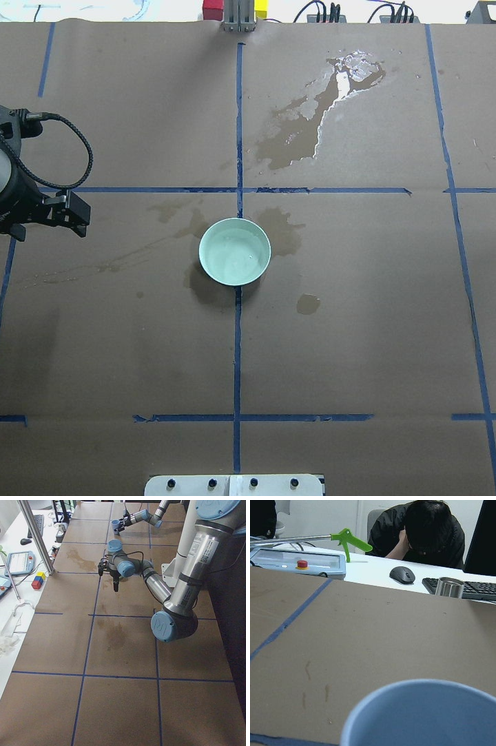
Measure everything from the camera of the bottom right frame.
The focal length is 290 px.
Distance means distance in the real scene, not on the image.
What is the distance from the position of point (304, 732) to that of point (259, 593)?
0.31 m

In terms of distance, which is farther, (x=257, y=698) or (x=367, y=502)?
(x=367, y=502)

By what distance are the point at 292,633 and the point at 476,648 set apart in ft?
0.81

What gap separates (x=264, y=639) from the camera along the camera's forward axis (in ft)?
1.19

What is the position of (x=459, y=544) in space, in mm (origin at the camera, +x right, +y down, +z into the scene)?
(413, -376, 1355)

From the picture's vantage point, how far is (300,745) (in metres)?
0.23

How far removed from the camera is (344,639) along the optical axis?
38.2 cm

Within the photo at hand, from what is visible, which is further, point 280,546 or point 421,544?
point 421,544

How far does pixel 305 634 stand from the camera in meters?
0.38

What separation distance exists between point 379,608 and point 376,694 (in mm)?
350

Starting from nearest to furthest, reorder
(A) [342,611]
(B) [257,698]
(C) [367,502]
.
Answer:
(B) [257,698] → (A) [342,611] → (C) [367,502]

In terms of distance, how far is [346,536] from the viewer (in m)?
1.08

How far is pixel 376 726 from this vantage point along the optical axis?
5.72 inches

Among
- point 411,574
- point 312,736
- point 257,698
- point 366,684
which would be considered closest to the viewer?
point 312,736

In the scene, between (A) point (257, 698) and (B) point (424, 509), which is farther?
(B) point (424, 509)

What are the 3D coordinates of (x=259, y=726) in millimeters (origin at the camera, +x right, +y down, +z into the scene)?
(-91, 84, 240)

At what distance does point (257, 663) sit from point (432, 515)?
1.03 meters

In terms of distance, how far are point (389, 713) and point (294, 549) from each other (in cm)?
102.2

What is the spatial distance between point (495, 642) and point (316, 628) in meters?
0.26

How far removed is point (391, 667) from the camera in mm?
333

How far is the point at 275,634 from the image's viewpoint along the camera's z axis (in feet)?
1.23

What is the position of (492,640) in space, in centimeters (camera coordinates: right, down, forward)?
(17.8, 2.7, 41.8)

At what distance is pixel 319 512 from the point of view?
2419 millimetres
